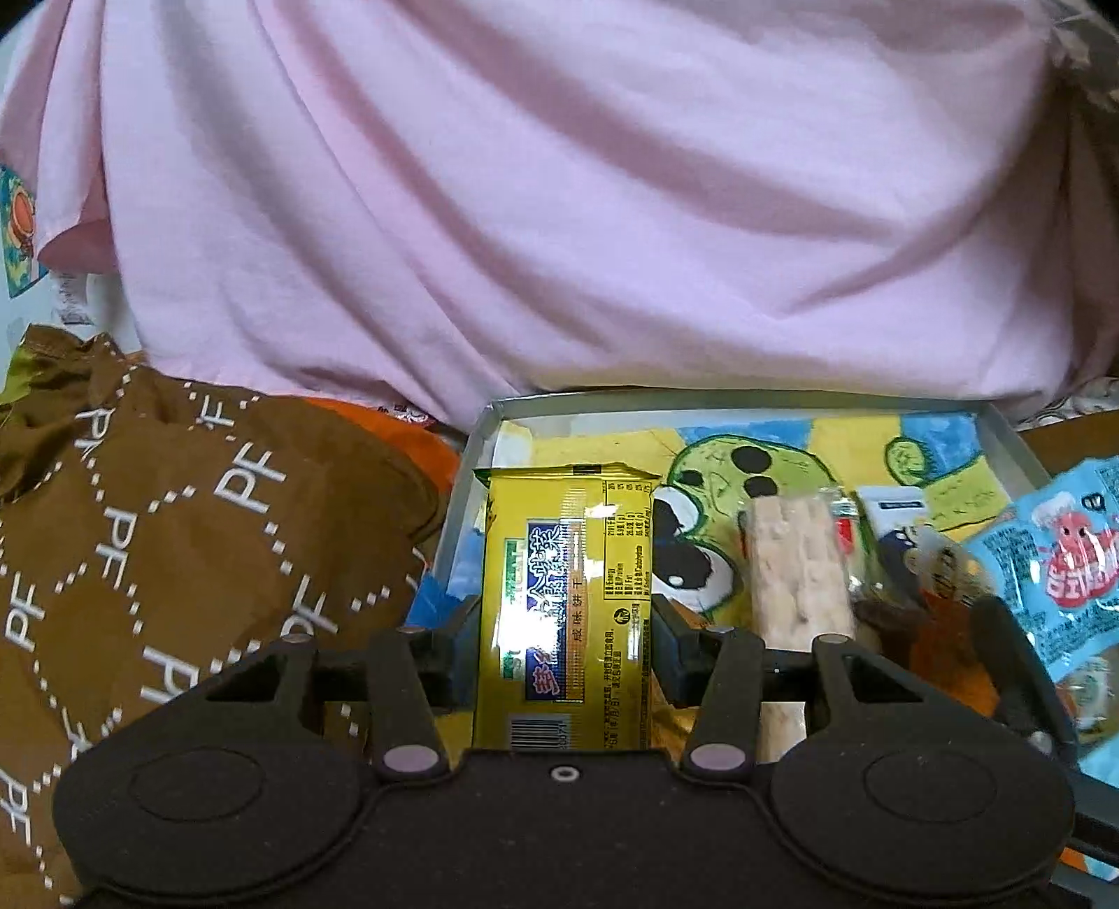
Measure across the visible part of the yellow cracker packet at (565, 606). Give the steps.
Real size ≈ 4.4 cm
Opposite edges: (482, 605), (649, 608)
Apparent size = sqrt((649 - 482)^2 + (608 - 605)^2) = 167 px
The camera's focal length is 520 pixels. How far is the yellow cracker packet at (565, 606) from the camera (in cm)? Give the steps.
Depth = focal length * real size / apparent size = 520 * 4.4 / 167 = 13.7 cm
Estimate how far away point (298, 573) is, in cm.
18.8
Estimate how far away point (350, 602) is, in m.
0.21
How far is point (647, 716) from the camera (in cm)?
12.6
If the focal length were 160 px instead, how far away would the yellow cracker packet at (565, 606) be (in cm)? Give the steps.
Depth = focal length * real size / apparent size = 160 * 4.4 / 167 = 4.2 cm
